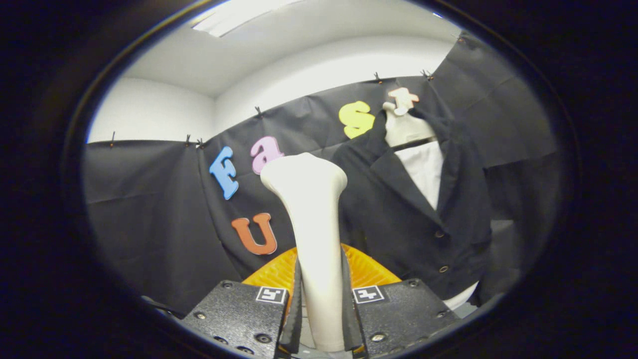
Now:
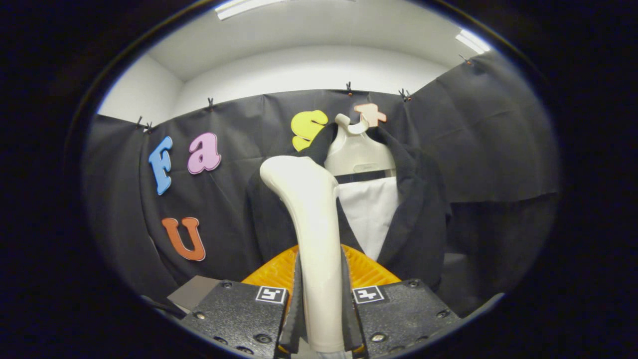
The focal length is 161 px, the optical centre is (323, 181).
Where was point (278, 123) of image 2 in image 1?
[327, 118]
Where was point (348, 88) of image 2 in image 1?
[376, 77]
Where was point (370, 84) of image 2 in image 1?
[394, 70]
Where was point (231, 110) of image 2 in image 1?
[281, 114]
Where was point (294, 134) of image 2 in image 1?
[344, 125]
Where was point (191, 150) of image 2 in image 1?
[253, 154]
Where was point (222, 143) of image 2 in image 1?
[281, 143]
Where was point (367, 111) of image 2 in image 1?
[399, 95]
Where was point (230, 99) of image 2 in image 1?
[276, 105]
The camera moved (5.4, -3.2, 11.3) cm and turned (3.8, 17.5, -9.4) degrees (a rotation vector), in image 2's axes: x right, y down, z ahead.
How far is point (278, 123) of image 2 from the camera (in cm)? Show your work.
Same point in image 1: (327, 118)
Lens distortion: too large to triangulate
Depth ≈ 69.5 cm
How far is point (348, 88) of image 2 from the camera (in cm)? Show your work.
Same point in image 1: (376, 77)
Lens distortion: too large to triangulate
Depth ≈ 75.7 cm
